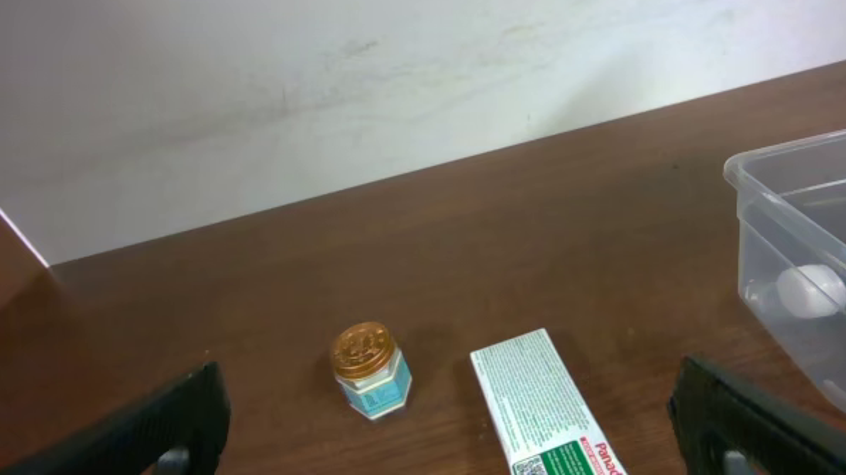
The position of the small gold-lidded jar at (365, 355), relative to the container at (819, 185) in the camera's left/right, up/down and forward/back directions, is 27.7cm left, 10.3cm down and 0.0cm forward.
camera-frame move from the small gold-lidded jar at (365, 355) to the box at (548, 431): 10.1cm right, 2.3cm down and 5.1cm back
